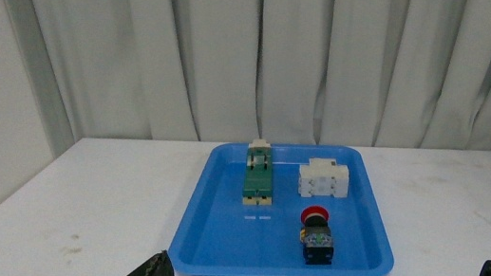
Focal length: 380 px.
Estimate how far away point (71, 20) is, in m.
0.632
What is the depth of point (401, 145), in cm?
75.2
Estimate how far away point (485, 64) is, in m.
0.633
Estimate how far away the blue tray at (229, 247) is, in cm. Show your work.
Actual span ≈ 25.9 cm
Opposite edges: (186, 209), (379, 214)
Apparent span = sqrt((379 - 186)^2 + (214 - 209)^2) = 193 px
Distance from the camera = focal length * actual span / apparent span = 380 * 25.9 / 193 = 51.0 cm
